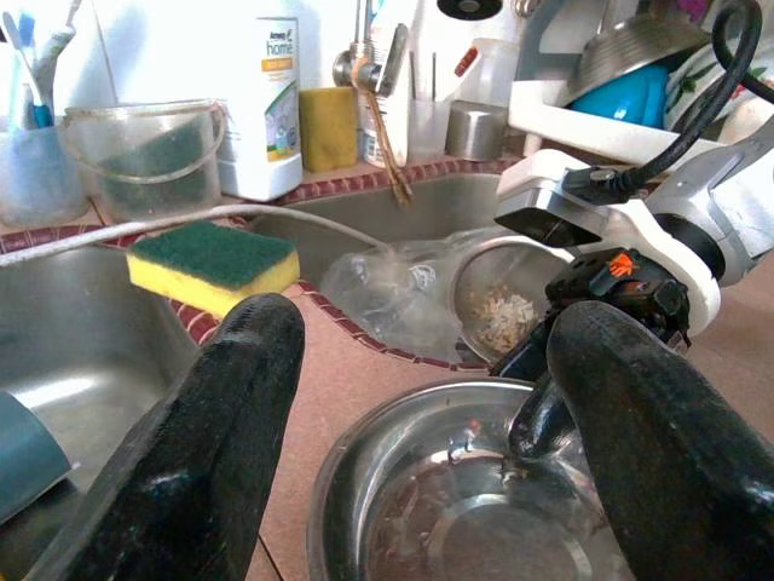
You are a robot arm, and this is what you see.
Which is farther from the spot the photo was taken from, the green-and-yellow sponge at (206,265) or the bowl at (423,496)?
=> From the camera's viewpoint, the farther of the green-and-yellow sponge at (206,265) and the bowl at (423,496) is the green-and-yellow sponge.
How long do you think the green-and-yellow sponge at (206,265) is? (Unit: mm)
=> In real life, the green-and-yellow sponge at (206,265) is about 106 mm long.
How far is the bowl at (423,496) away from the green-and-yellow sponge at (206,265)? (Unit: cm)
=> The bowl at (423,496) and the green-and-yellow sponge at (206,265) sit about 20.2 cm from each other.
